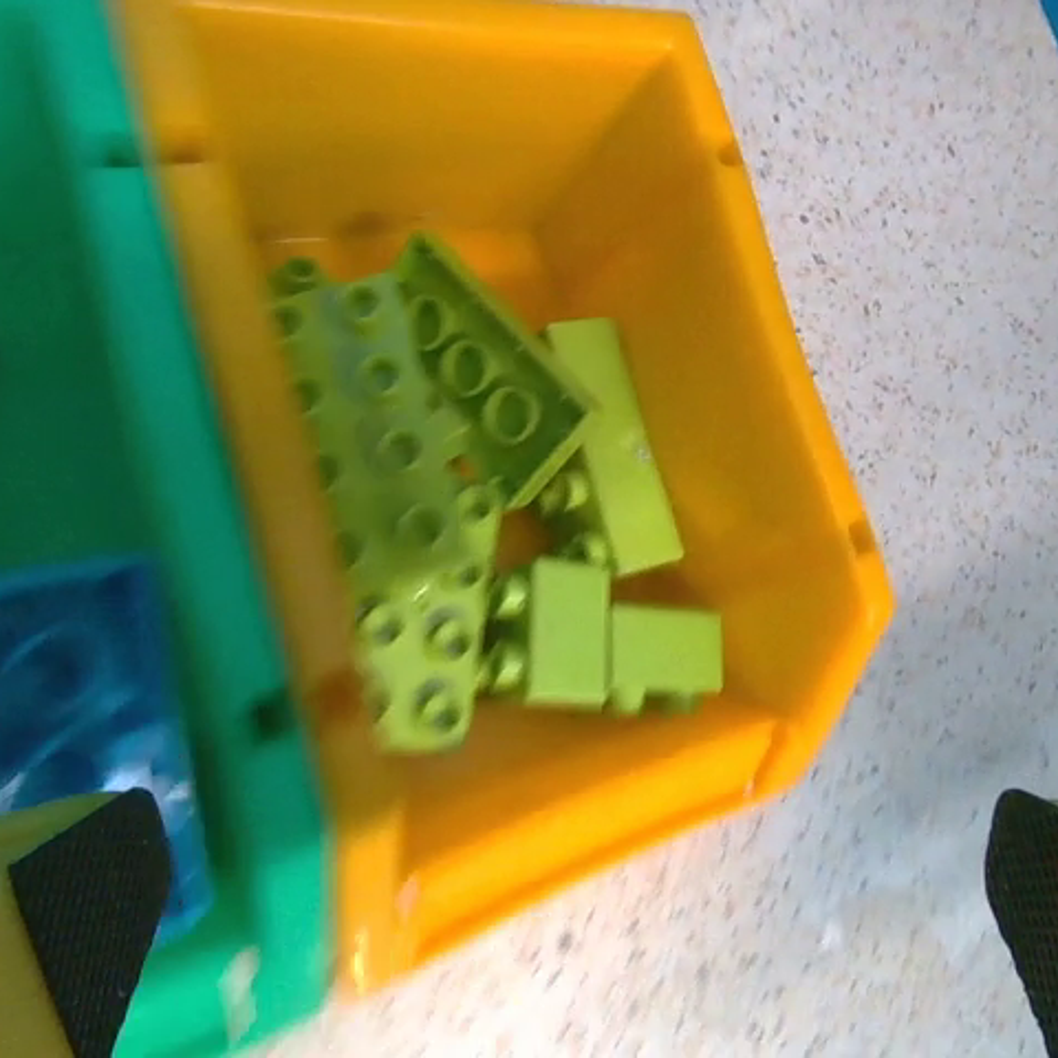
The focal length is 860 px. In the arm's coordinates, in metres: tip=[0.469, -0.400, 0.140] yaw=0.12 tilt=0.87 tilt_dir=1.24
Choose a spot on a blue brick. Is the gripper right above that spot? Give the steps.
Blue brick: at (40, 682)
Spot straight below the gripper: (340, 804)
Offset right in the image ≈ -0.058 m
Offset up in the image ≈ 0.020 m
Image right, in the arm's axes = (cos(yaw), sin(yaw)) = (cos(0.12), sin(0.12)) = (0.993, 0.120)
Image up, in the arm's axes = (-sin(yaw), cos(yaw)) = (-0.120, 0.993)
Move = offset right × image right + offset up × image up = -0.058 × (0.993, 0.120) + 0.020 × (-0.120, 0.993) = (-0.060, 0.013) m
New position = tip + move = (0.469, -0.400) + (-0.060, 0.013) = (0.409, -0.387) m
Distance to move = √((-0.060)² + 0.013²) = 0.061 m
Lined up (within 0.02 m)? 0.061 ≥ 0.02, so no
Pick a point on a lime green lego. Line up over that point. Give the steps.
Lime green lego: at (525, 408)
Spot straight below the gripper: (340, 804)
Offset right in the image ≈ 0.027 m
Offset up in the image ≈ 0.088 m
Image right, in the arm's axes = (cos(yaw), sin(yaw)) = (cos(0.12), sin(0.12)) = (0.993, 0.120)
Image up, in the arm's axes = (-sin(yaw), cos(yaw)) = (-0.120, 0.993)
Move = offset right × image right + offset up × image up = 0.027 × (0.993, 0.120) + 0.088 × (-0.120, 0.993) = (0.016, 0.091) m
New position = tip + move = (0.469, -0.400) + (0.016, 0.091) = (0.485, -0.309) m
Distance to move = √(0.016² + 0.091²) = 0.092 m
Lined up to begin with (within 0.02 m)? 0.092 ≥ 0.02, so no
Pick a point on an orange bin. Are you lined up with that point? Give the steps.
Orange bin: at (554, 137)
Spot straight below the gripper: (340, 804)
Offset right in the image ≈ 0.029 m
Offset up in the image ≈ 0.158 m
Image right, in the arm's axes = (cos(yaw), sin(yaw)) = (cos(0.12), sin(0.12)) = (0.993, 0.120)
Image up, in the arm's axes = (-sin(yaw), cos(yaw)) = (-0.120, 0.993)
Move = offset right × image right + offset up × image up = 0.029 × (0.993, 0.120) + 0.158 × (-0.120, 0.993) = (0.010, 0.160) m
New position = tip + move = (0.469, -0.400) + (0.010, 0.160) = (0.479, -0.240) m
Distance to move = √(0.010² + 0.160²) = 0.160 m
Lined up (within 0.02 m)? 0.160 ≥ 0.02, so no
